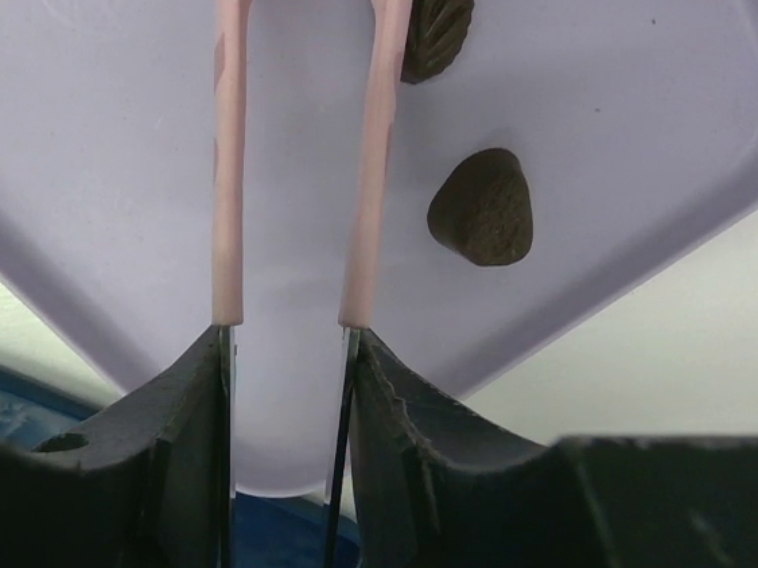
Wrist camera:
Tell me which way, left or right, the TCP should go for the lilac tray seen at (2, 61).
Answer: Hmm, left.
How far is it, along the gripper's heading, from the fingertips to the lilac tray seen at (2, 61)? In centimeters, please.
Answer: Approx. 5.9 cm.
